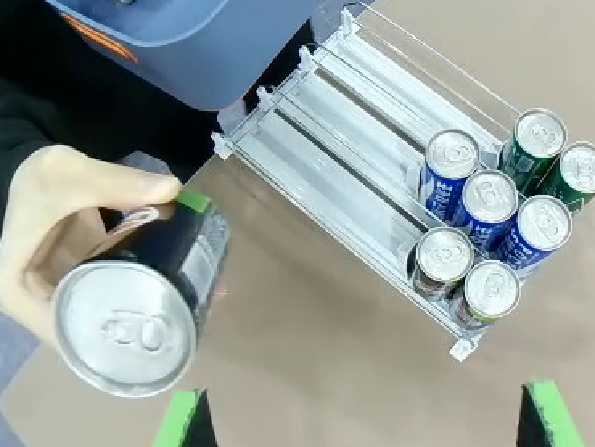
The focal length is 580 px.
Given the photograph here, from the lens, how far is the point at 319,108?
692 millimetres

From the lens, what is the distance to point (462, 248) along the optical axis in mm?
502

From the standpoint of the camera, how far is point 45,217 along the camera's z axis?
28.0cm

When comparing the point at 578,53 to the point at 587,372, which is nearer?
the point at 587,372

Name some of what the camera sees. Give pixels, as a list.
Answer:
- held can (140, 309)

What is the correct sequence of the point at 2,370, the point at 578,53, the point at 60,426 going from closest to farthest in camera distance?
the point at 60,426, the point at 578,53, the point at 2,370

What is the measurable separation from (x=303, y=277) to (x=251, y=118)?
0.206 meters

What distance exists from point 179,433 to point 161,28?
39.2 centimetres

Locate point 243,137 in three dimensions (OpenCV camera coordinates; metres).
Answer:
(-0.066, -0.103, 0.695)

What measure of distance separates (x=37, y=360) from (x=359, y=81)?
52.8cm

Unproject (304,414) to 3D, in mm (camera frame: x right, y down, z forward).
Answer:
(5, 204, 599)

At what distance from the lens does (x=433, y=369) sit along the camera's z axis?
59.4 cm

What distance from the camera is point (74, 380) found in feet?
2.114

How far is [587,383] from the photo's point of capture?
1.845 feet

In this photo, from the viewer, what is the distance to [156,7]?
45.3 centimetres

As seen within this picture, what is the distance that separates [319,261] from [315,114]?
0.587ft

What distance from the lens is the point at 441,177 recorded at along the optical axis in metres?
0.511

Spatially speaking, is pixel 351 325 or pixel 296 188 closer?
pixel 351 325
